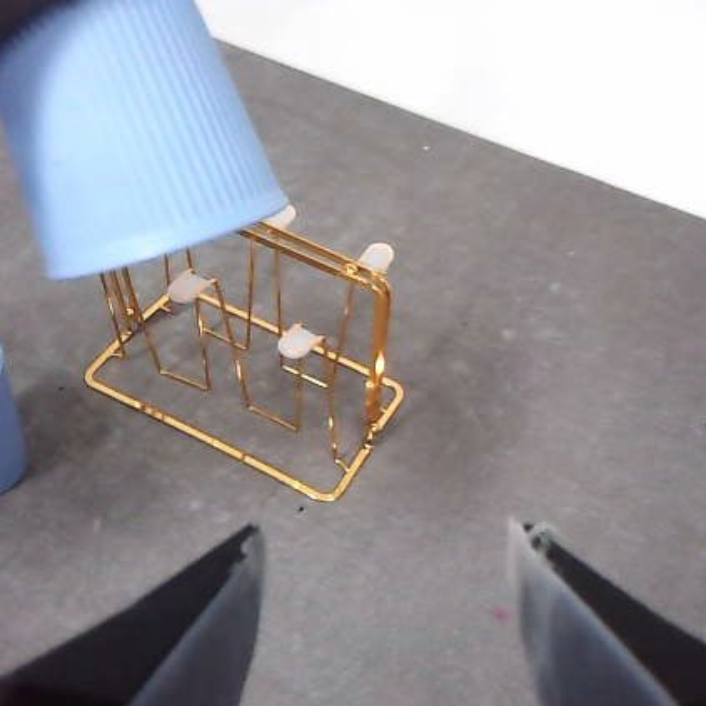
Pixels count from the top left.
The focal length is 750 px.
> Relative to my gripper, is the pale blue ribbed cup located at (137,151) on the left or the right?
Left.
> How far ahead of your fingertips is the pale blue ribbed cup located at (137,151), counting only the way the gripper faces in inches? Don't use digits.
Four inches.
